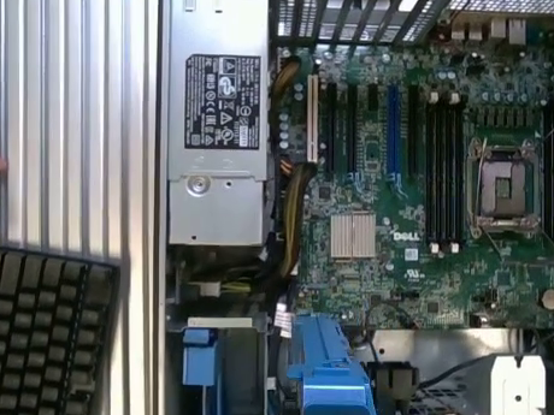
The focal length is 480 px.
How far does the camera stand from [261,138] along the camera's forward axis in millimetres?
327

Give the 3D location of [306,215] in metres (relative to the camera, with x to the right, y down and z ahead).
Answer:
(0.030, 0.009, 0.472)

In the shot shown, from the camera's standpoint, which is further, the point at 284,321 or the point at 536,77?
the point at 536,77

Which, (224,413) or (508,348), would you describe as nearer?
(224,413)

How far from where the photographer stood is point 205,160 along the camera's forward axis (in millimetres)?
325

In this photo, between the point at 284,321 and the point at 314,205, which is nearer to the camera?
the point at 284,321

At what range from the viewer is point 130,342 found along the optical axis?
1.565 ft

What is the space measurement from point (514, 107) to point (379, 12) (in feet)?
0.587

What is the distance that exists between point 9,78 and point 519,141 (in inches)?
20.62

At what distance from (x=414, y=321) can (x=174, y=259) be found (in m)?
0.260

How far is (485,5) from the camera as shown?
0.438m

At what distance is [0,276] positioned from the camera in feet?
1.483

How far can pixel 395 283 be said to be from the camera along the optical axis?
46.9cm

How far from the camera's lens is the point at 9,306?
1.458 ft

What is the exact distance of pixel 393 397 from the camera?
1.272ft

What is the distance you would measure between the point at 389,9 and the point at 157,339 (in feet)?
1.095

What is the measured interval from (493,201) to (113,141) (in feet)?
1.281

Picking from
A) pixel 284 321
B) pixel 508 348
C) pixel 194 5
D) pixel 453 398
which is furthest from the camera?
pixel 508 348

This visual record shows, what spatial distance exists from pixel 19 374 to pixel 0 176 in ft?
0.647

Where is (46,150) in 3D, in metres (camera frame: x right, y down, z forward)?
(-0.233, -0.057, 0.491)

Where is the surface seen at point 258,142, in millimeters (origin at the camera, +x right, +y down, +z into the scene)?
(-12, -44, 326)

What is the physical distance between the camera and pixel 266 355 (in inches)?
16.34

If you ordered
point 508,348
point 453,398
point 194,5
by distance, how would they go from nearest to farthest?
point 194,5, point 453,398, point 508,348
